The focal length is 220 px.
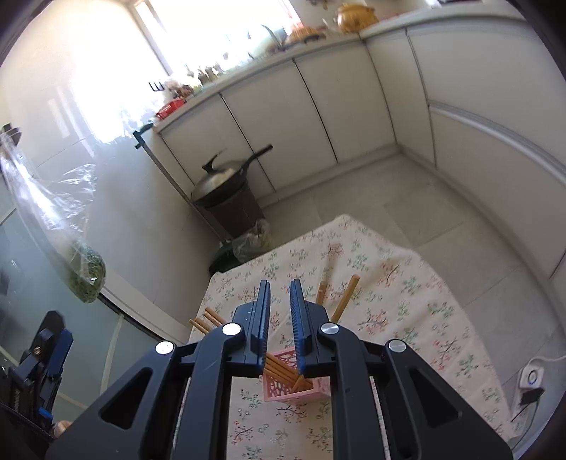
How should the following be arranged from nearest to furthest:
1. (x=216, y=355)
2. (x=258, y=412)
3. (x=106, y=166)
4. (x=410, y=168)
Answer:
(x=216, y=355), (x=258, y=412), (x=106, y=166), (x=410, y=168)

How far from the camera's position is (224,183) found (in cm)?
88.9

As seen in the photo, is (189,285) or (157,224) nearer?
(157,224)

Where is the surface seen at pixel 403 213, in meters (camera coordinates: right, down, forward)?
(0.535, -0.090, 0.833)

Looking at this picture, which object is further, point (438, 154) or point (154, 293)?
point (438, 154)

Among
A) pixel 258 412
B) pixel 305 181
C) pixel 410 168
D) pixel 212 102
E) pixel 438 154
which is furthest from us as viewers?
pixel 305 181

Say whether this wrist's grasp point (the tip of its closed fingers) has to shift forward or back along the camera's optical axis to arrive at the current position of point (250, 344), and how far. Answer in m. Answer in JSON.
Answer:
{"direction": "back", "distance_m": 0.054}

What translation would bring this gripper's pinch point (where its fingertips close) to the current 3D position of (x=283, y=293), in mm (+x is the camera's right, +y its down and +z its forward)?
(8, 96, 350)

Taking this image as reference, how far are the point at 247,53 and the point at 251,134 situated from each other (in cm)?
82.3

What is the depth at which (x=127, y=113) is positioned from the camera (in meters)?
0.740

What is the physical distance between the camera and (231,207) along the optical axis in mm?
991

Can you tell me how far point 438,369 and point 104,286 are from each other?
26.54 inches

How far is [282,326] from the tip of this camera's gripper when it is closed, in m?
0.328

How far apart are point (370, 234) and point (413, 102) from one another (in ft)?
2.398

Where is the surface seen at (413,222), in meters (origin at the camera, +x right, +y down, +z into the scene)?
(0.547, -0.048, 0.773)

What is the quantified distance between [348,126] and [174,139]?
0.948 meters

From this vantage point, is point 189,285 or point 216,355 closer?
point 216,355

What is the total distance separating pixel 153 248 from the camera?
2.344 ft

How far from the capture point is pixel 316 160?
1171 millimetres

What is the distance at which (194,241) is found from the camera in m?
1.011

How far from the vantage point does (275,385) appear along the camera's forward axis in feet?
0.857

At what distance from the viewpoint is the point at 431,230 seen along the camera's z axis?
0.703 meters

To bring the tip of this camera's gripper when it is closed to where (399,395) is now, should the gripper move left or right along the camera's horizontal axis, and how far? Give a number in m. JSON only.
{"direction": "right", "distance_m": 0.035}

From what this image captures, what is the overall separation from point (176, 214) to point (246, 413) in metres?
0.878

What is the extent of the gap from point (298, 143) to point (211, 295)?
2.919 feet

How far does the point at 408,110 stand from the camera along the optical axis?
0.791m

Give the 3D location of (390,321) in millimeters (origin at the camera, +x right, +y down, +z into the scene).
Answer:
(196, 155, 331)
